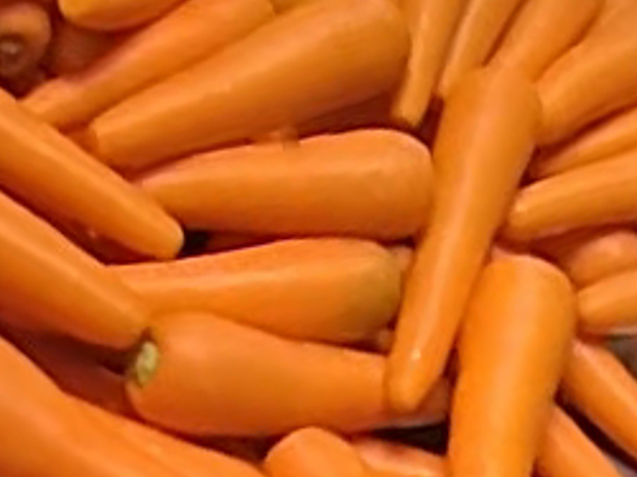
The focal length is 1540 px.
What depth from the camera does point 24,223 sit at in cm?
66.6

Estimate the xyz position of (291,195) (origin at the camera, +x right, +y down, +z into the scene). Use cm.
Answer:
(-1.3, -2.1, 75.0)

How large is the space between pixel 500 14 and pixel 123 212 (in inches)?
11.59

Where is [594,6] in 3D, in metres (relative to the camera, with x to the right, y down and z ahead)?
(0.171, -0.144, 0.946)

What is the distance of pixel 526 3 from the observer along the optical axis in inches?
35.81

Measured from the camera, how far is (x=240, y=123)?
756 millimetres

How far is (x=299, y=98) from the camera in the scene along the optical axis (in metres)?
0.77

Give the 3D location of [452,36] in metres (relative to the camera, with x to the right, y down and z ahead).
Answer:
(0.076, -0.115, 0.877)

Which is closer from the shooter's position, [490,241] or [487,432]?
[487,432]

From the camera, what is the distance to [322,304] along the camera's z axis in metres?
0.71

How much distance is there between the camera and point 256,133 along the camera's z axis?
0.76m

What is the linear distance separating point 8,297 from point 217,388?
9.8 centimetres

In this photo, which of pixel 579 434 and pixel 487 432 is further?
pixel 579 434

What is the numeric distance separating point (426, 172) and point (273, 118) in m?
0.08

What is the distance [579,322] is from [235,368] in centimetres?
19.7

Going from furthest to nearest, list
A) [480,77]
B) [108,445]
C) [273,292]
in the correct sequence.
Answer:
[480,77]
[273,292]
[108,445]

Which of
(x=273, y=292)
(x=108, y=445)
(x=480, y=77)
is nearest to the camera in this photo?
(x=108, y=445)

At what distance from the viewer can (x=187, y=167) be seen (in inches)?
29.34

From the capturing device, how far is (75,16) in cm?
75.5

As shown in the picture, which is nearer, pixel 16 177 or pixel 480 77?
pixel 16 177

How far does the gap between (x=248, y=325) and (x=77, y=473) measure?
0.397 ft

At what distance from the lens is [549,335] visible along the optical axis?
2.413ft

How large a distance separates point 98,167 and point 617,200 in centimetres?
29.4
